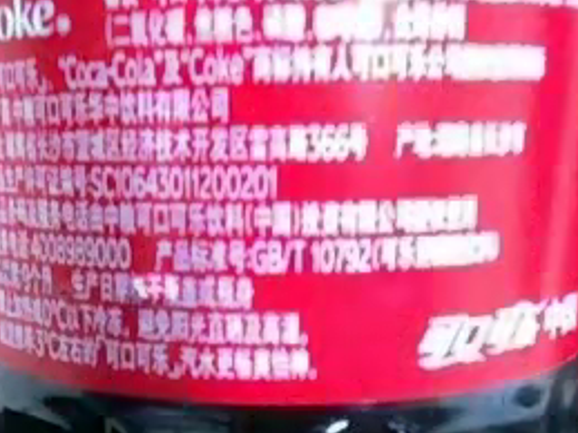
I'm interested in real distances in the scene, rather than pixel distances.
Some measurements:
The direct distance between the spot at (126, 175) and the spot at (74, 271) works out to 9 mm.
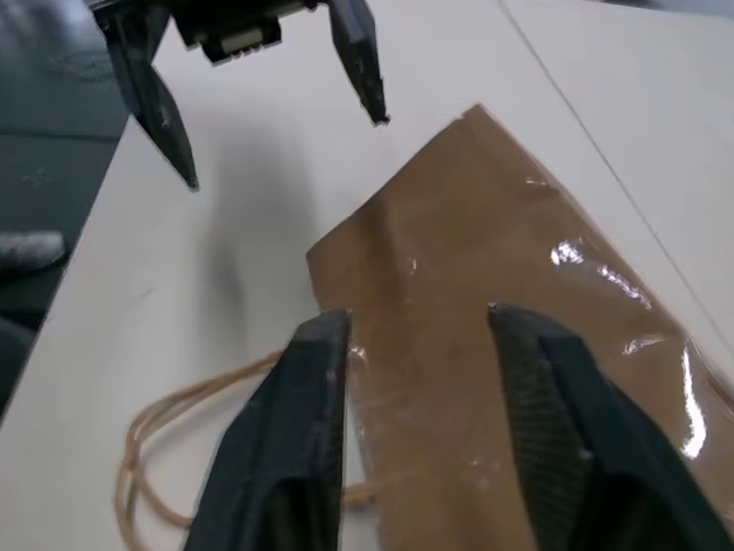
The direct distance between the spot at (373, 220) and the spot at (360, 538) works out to 142 mm.
